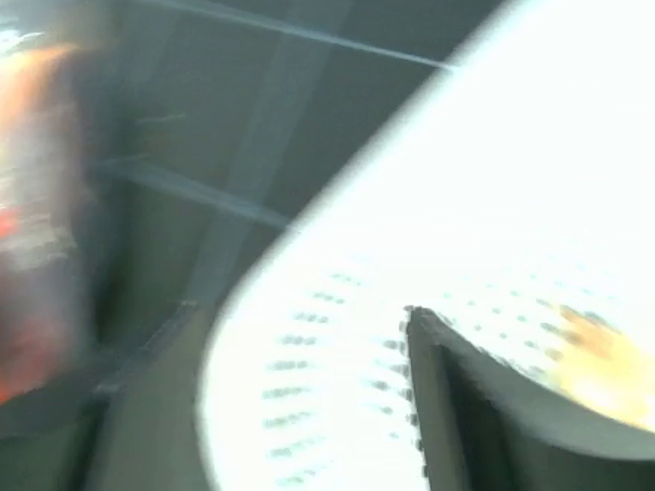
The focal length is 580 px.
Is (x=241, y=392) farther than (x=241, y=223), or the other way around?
(x=241, y=223)

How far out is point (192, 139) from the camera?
0.338 metres

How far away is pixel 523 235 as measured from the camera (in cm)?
28.2

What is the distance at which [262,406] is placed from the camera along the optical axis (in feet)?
0.744

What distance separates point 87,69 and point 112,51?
2.0 centimetres

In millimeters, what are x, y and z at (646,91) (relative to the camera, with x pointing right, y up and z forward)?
(152, 73, 280)

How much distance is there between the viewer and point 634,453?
62 millimetres

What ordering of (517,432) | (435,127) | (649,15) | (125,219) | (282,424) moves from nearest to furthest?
1. (517,432)
2. (435,127)
3. (282,424)
4. (649,15)
5. (125,219)

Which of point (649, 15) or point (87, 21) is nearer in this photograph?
point (649, 15)

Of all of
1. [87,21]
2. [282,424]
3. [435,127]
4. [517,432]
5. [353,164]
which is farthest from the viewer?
[87,21]

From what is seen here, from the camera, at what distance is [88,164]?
0.350 m

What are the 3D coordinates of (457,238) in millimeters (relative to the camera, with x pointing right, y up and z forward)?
(64, 3, 287)

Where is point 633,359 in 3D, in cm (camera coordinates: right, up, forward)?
(13.7, -5.1, 26.2)

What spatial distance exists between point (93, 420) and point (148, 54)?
12.78 inches

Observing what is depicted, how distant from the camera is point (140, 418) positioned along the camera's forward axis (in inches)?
3.59

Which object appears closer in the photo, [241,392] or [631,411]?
[241,392]

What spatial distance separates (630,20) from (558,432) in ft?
0.779

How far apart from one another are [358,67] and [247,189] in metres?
0.091

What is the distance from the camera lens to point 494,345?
27.6cm

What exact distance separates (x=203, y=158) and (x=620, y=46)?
21.8cm

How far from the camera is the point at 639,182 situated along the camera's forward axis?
0.902 ft

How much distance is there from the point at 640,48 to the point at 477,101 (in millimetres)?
115

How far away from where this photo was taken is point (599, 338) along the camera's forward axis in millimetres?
267
